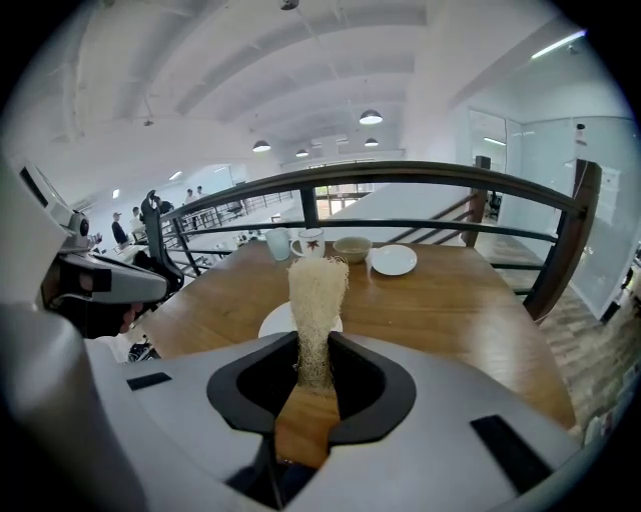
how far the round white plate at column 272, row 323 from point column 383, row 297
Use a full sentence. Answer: The 3D distance between the round white plate at column 272, row 323 and point column 383, row 297 comes to 23.6 cm.
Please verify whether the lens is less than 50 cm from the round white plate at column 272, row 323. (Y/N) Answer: Y
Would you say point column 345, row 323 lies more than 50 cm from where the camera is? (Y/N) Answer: N
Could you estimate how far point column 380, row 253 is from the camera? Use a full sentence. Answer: The z-distance from the camera to point column 380, row 253 is 44.3 cm.
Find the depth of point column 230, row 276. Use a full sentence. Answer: Seen from the camera, point column 230, row 276 lies at a depth of 46.8 cm.
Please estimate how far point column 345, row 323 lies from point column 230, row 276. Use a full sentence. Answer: The estimated distance from point column 230, row 276 to point column 345, row 323 is 40.2 cm.
